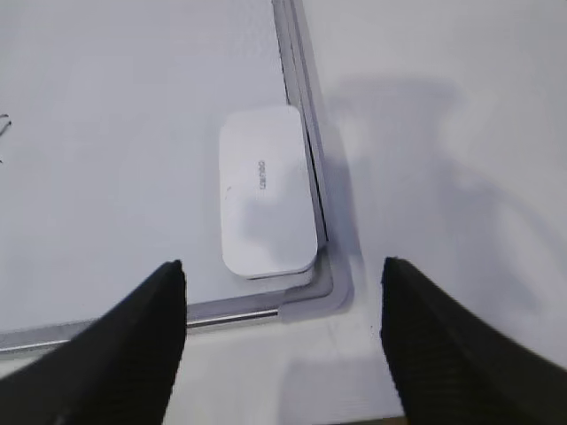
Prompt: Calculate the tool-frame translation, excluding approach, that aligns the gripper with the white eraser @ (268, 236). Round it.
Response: To line the gripper up with the white eraser @ (268, 236) in its own frame, it should move 0.01 m left and 0.06 m down.

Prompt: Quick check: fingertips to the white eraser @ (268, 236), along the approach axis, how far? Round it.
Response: Depth-wise, along the approach, the white eraser @ (268, 236) lies in front of the fingers by 0.13 m.

